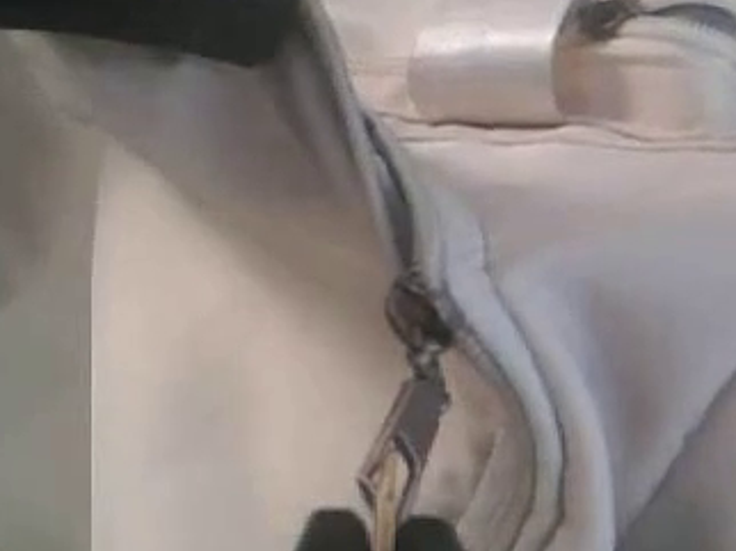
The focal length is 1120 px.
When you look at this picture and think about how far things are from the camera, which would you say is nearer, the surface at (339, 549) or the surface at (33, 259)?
The surface at (339, 549) sits closer.

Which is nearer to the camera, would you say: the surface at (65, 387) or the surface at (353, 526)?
The surface at (353, 526) is nearer.

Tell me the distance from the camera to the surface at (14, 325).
I'd say 37.1 centimetres.

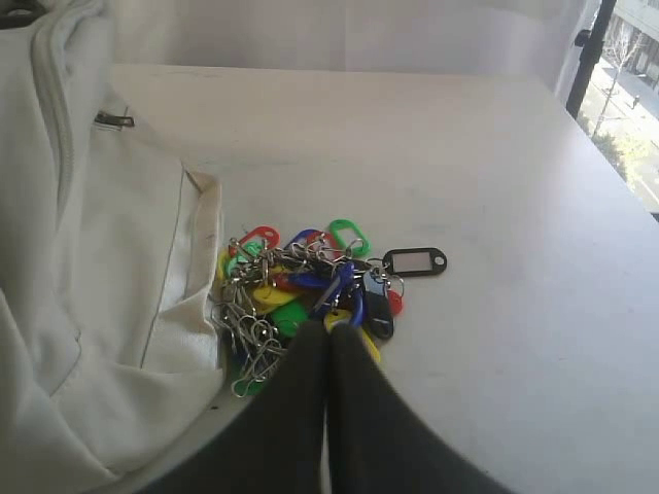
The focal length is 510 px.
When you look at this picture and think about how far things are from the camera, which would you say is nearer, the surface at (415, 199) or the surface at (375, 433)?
The surface at (375, 433) sits closer.

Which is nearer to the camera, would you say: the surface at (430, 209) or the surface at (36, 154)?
The surface at (36, 154) is nearer.

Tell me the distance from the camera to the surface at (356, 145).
I'd say 54.2 centimetres.

